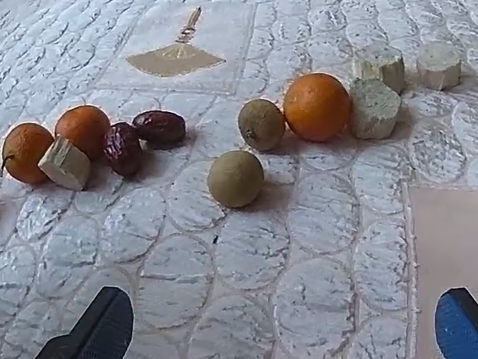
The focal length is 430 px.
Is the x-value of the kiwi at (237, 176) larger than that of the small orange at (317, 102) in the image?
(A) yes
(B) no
B
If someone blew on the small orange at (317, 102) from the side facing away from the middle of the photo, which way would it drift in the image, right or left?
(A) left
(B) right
A
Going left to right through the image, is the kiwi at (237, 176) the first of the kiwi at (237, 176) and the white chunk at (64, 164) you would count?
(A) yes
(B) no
B
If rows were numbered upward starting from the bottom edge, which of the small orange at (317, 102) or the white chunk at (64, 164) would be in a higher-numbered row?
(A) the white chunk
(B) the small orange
B
